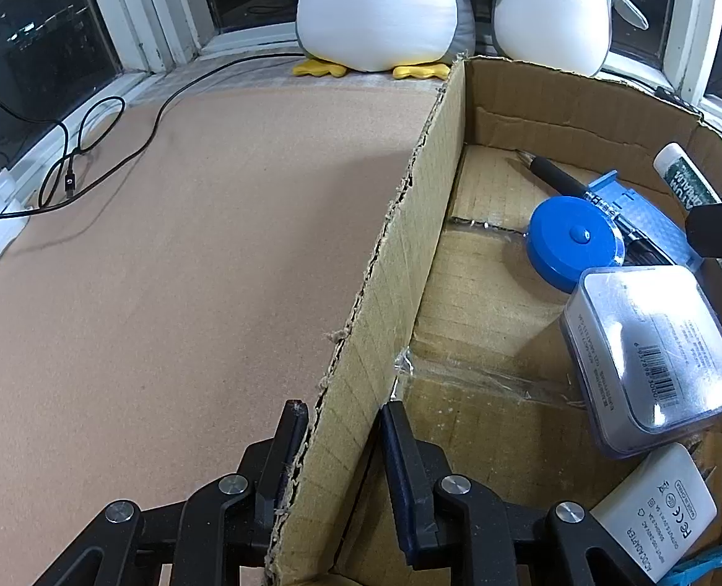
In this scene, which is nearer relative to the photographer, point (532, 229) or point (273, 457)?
point (273, 457)

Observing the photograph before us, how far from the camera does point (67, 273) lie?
206 millimetres

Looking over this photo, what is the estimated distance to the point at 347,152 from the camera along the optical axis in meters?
0.240

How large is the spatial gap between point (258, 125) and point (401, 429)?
0.266 meters

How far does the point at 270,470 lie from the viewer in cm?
7.8

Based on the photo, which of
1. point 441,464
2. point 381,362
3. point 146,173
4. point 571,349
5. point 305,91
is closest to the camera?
point 441,464

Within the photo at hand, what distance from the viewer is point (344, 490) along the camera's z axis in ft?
0.309

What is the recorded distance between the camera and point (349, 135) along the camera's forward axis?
0.254m

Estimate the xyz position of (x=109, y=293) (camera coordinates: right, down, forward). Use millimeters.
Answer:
(-148, -1, 190)

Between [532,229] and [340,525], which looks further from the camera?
[532,229]

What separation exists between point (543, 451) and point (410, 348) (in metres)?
0.065

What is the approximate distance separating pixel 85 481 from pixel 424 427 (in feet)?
0.502

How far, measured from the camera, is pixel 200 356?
0.522 ft

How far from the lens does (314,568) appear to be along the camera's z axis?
0.078 meters

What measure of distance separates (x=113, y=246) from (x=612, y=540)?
0.925ft

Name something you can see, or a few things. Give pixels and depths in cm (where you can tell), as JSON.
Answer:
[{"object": "white adapter", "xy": [657, 514]}, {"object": "blue round tape measure", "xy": [576, 245], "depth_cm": 15.2}, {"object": "cardboard box", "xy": [386, 285], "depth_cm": 10.8}, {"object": "clear plastic case", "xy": [652, 359]}]

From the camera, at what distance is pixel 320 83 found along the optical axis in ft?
1.058

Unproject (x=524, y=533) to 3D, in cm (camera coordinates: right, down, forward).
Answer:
(3.6, 5.1, 6.5)
